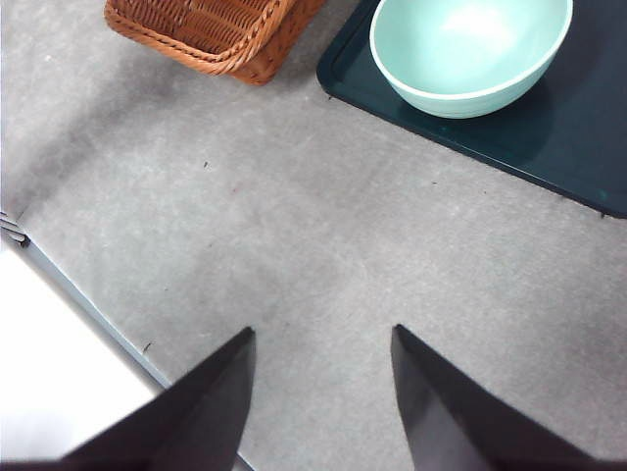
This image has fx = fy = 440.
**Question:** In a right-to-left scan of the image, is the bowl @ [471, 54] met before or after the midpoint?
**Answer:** Before

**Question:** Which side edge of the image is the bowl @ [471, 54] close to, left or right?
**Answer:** Right

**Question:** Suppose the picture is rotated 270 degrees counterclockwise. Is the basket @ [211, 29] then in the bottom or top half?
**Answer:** Top

